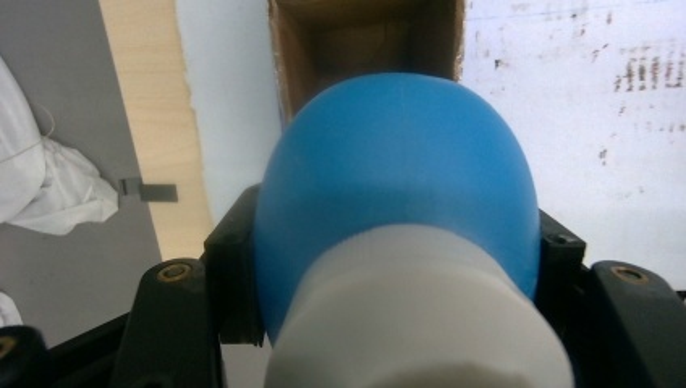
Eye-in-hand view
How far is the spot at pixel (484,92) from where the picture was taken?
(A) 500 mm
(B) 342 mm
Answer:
(B)
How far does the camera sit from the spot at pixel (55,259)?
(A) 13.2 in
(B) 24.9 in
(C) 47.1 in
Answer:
(C)
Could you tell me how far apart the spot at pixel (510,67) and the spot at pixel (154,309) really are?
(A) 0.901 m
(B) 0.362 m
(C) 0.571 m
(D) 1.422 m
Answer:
(B)
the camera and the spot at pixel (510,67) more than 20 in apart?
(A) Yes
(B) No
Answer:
(B)
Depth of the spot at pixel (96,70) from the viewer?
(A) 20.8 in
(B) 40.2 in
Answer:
(B)
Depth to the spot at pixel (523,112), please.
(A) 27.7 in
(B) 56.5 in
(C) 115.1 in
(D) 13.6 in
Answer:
(D)
